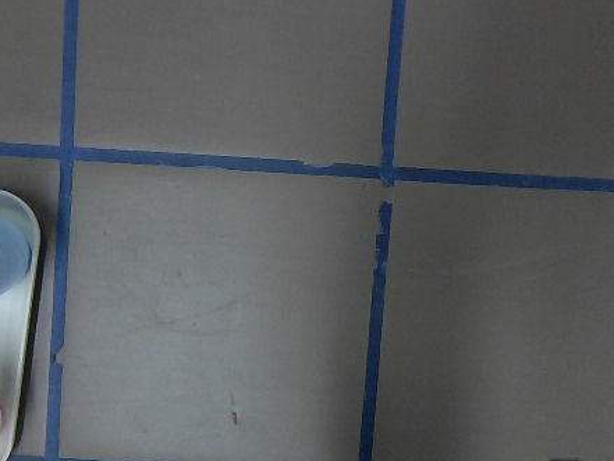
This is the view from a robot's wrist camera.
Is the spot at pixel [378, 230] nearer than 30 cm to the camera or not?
No
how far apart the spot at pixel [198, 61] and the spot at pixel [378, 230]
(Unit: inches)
Estimated: 7.2 in.
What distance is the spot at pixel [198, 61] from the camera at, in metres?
Approximately 0.479 m.
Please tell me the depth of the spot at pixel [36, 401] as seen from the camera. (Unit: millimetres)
I'd estimate 489 mm.
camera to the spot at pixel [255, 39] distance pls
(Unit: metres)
0.479 m, roughly.
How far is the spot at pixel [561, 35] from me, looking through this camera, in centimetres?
Close to 48.6 cm.
